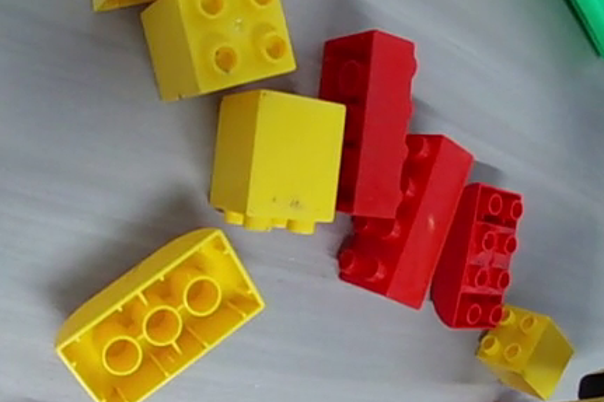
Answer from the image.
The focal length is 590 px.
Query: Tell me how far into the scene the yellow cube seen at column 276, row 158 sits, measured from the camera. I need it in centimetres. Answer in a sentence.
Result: The depth of the yellow cube seen at column 276, row 158 is 18.1cm.
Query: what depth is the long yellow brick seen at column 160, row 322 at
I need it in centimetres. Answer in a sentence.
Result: In this image, the depth of the long yellow brick seen at column 160, row 322 is roughly 18.7cm.
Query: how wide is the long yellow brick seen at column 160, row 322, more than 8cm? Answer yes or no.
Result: no
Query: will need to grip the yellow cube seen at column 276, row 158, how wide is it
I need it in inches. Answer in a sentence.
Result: The width across the yellow cube seen at column 276, row 158 works out to 1.7in.
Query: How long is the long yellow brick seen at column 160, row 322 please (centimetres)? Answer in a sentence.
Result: The maximum extent of the long yellow brick seen at column 160, row 322 is roughly 6.4cm.
